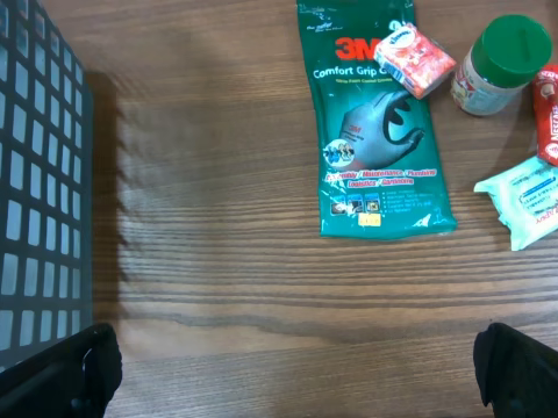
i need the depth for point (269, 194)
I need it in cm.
40.6 cm
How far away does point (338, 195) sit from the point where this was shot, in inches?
14.8 in
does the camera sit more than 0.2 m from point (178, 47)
yes
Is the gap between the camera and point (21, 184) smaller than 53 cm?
yes
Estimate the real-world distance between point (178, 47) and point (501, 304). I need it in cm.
46.0 cm
